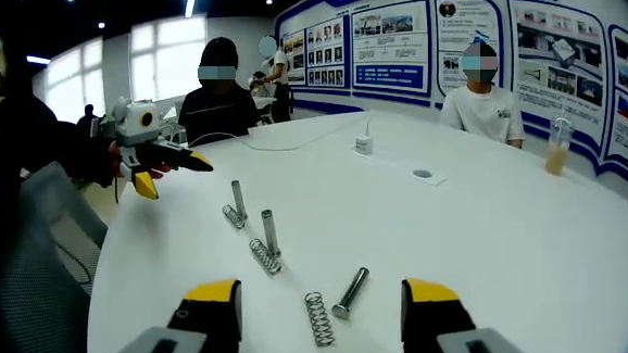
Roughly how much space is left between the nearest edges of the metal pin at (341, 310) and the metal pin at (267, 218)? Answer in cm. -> 9.1 cm
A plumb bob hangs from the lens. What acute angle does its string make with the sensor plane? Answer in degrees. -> 24 degrees
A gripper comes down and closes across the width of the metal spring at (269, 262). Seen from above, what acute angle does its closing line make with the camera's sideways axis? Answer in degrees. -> 42 degrees
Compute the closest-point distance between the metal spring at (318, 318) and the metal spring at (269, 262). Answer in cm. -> 4.2 cm
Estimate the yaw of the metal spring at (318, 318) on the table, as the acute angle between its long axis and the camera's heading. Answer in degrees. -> 11 degrees
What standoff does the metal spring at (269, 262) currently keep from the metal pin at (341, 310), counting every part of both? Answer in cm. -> 7.5 cm
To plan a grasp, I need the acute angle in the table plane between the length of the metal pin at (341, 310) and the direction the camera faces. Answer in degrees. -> 29 degrees
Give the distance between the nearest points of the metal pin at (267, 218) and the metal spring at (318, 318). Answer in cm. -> 6.5 cm
